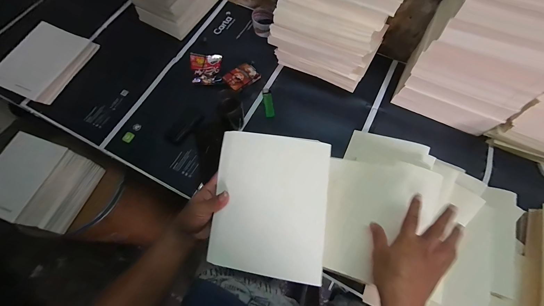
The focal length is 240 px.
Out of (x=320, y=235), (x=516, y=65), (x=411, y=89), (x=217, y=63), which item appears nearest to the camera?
(x=320, y=235)

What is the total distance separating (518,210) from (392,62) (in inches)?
17.50

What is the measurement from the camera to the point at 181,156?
0.593 meters

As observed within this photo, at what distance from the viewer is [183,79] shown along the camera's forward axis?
0.666 m

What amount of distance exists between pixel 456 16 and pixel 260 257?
50.8cm

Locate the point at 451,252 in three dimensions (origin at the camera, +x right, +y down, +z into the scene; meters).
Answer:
(0.268, 0.148, 0.360)

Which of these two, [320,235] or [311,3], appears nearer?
[320,235]

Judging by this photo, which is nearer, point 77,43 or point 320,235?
point 320,235

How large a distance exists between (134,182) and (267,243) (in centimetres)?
64.2

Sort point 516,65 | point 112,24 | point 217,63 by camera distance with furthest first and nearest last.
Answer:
1. point 112,24
2. point 217,63
3. point 516,65

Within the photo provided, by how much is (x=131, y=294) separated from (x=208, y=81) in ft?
1.643

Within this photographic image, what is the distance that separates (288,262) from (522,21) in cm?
52.3

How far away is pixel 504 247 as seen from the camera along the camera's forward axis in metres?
0.433

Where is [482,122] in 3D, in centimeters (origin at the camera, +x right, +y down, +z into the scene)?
(48.4, -7.0, 55.6)

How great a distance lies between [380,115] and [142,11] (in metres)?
0.749

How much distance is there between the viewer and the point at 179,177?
0.582 meters

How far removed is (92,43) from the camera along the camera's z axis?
712 millimetres

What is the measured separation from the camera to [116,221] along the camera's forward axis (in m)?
0.886

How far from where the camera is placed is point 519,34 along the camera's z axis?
394 millimetres

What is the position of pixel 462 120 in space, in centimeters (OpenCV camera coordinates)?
(45.5, -7.7, 57.8)

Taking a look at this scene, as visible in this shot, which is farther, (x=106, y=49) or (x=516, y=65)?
(x=106, y=49)

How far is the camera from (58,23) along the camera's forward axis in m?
0.872

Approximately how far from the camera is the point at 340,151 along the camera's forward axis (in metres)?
0.583
